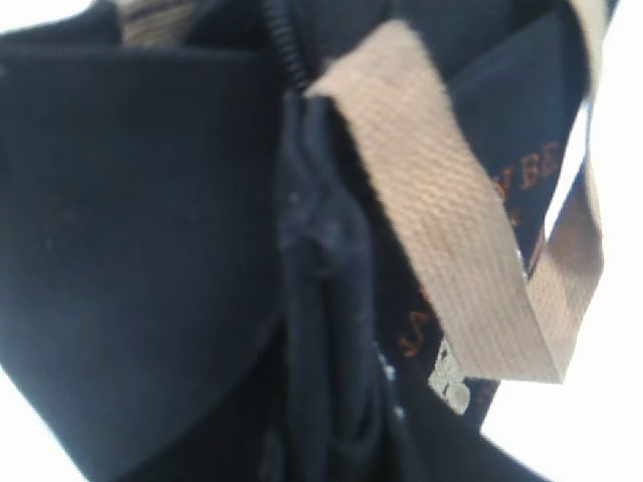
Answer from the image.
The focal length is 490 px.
<question>How far does the camera sit from the spot at pixel <387, 405>?</question>
<answer>3.2 in.</answer>
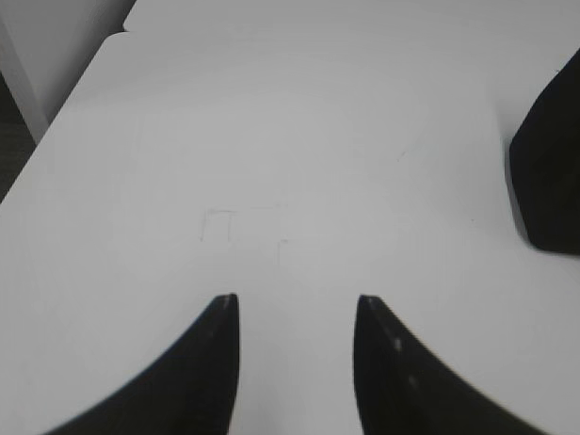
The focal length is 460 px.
<question>How far does the camera sit from the spot at pixel <472, 215>?</question>
<answer>17.1 in.</answer>
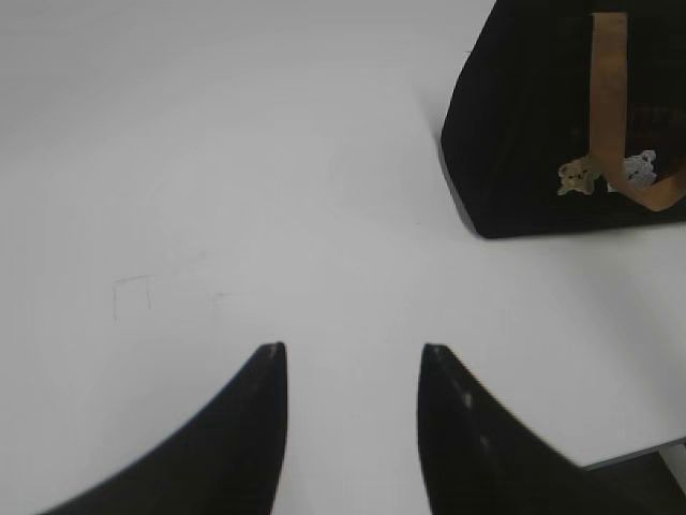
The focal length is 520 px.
<question>How far does the camera sit from the spot at pixel <522, 390>?</question>
<answer>13.9 in.</answer>
